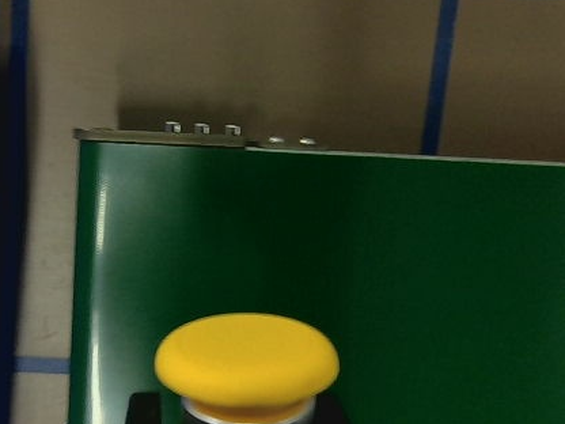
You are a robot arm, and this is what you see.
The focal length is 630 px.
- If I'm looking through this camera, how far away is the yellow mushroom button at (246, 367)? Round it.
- 14 cm
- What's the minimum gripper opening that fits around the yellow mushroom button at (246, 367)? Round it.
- 4 cm
